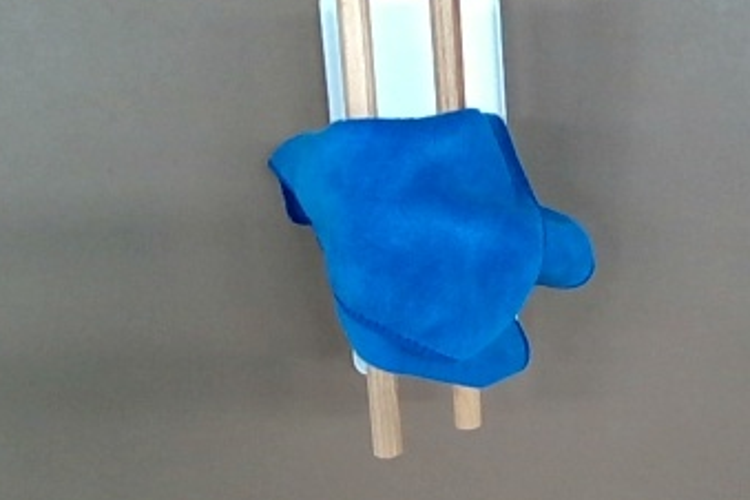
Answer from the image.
gripper aperture needed for the towel seen at (430, 222) (millimetres)? A rough figure will do. Leave out the unit.
116

Say the depth of the towel seen at (430, 222). Give it in millimetres. A rough figure will do. Leave out the unit.
398

